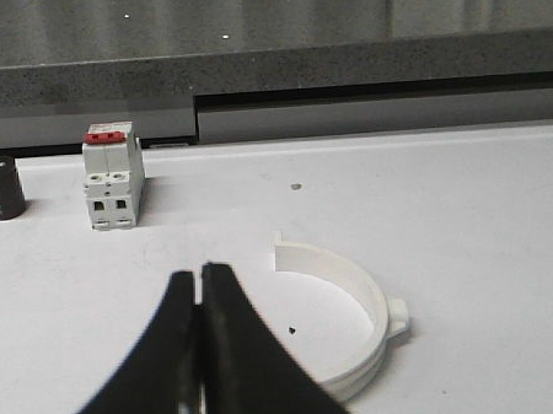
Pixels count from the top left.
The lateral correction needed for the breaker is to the left.
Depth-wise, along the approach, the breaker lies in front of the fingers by 33.5 centimetres.
